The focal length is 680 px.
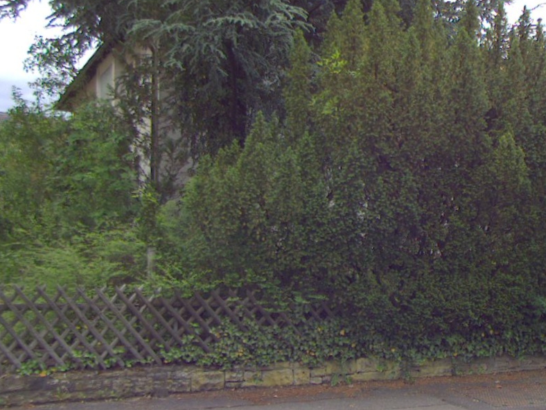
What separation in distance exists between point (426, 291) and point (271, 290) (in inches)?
75.1

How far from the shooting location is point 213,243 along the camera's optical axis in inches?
290

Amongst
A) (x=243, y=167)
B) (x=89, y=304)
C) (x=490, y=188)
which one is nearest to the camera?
(x=89, y=304)

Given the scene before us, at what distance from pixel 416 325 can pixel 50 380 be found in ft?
13.9

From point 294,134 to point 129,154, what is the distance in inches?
153

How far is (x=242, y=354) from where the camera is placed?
741 centimetres

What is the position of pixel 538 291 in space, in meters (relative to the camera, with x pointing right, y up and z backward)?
(3.48, -1.08, -8.58)

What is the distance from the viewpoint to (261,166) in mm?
7533

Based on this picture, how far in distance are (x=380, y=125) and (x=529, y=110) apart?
6.41ft

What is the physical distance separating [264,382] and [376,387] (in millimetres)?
1245

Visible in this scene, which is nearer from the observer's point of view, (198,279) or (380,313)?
(198,279)

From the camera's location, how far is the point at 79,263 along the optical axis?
762cm

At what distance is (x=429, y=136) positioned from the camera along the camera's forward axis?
298 inches

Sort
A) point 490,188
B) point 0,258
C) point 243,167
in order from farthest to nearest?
point 0,258 → point 490,188 → point 243,167

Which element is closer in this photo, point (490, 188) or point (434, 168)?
point (434, 168)

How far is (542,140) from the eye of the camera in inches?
306

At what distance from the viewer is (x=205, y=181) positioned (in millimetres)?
7473

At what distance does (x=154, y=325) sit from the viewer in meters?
7.15

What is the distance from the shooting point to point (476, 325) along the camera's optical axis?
8.56 m

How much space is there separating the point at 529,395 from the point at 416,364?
156cm

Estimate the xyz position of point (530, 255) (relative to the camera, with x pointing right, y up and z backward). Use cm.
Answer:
(327, -60, -837)

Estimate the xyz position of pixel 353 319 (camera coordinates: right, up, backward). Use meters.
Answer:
(0.94, -1.29, -7.91)
